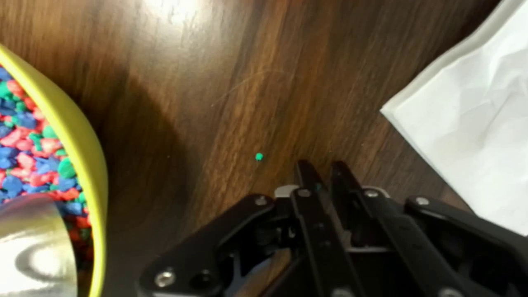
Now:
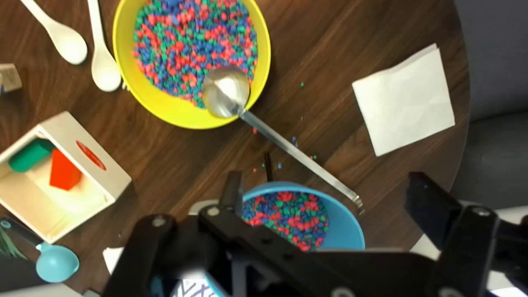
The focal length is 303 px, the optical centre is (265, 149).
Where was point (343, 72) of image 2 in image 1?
[346, 96]
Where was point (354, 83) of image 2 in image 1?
[385, 108]
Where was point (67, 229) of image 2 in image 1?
out of view
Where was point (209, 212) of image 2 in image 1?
on the gripper
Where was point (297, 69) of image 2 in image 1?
[233, 128]
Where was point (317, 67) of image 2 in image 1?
[276, 104]
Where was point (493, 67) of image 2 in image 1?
out of view
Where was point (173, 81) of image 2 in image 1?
out of view
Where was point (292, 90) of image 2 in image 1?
[242, 178]
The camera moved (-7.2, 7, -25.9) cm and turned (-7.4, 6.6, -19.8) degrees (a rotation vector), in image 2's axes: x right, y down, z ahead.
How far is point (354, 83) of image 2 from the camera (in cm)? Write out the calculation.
In image 1: (385, 108)
Lens distortion: small
Corrected for the turn = (385, 108) rotated by (7.4, -6.6, 19.8) degrees = (362, 107)
Disparity in y = 107 − 83 = 24 px
Pixels from centre = 107 − 149 = -42 px
Depth = (focal length × move down − pixels from centre × move ahead) ÷ disparity = (303 × 7 − (-42) × (-25.9)) ÷ 24 = (2121 − 1087.8) ÷ 24 = 1033.2 ÷ 24 = 43.1 cm
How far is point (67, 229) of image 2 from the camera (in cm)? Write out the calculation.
In image 1: out of view, so can't triangulate
Estimated depth ≈ 45.0 cm
